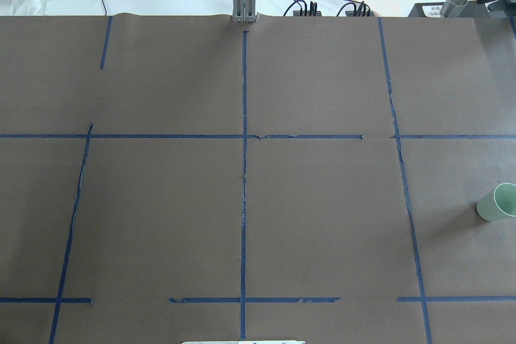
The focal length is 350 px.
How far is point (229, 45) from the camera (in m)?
1.002
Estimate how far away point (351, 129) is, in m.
0.904
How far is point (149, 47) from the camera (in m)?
0.992
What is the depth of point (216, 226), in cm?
81.5
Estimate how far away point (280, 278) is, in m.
0.774
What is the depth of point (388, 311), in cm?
75.4
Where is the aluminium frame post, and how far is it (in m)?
(243, 11), 0.988 m
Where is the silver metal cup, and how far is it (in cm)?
(450, 8), 107.6 cm
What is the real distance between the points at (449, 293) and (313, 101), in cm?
56.4
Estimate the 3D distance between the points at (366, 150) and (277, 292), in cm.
41.9
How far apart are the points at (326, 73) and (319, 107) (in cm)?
11.4
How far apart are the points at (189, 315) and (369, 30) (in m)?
0.918
